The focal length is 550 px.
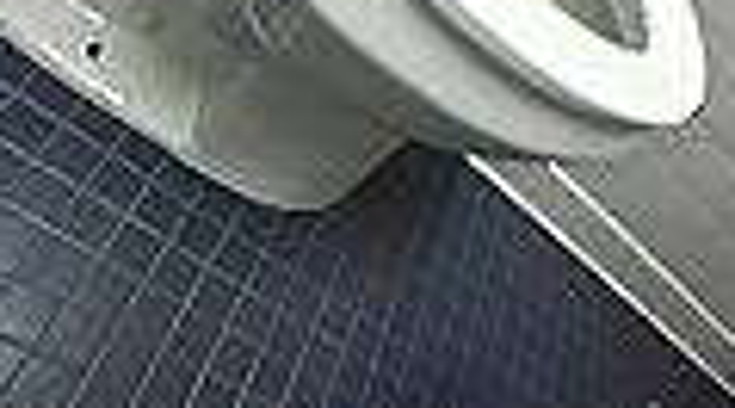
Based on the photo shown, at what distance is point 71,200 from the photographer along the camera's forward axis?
516 millimetres

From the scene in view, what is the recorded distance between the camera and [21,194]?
0.495 m

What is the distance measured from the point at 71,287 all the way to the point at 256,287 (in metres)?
0.178

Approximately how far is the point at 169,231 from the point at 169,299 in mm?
68

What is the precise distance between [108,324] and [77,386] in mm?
56

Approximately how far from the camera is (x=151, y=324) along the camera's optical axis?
525mm

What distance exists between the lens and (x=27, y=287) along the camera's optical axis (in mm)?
474

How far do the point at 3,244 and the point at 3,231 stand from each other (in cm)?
1.1

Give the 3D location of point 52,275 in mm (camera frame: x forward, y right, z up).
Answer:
(488, -275, -62)

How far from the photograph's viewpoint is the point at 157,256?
548 mm

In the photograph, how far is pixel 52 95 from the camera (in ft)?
1.744

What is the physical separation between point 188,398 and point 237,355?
6.4cm

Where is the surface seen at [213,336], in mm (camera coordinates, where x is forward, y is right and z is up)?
(558, -155, -134)

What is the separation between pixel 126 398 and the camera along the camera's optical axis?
1.616 ft

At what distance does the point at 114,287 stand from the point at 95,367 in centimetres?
7.2

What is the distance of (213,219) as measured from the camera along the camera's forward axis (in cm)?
59.1

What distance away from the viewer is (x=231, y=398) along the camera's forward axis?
1.783 ft

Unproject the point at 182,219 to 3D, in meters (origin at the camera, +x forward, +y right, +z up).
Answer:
(0.572, -0.190, -0.016)
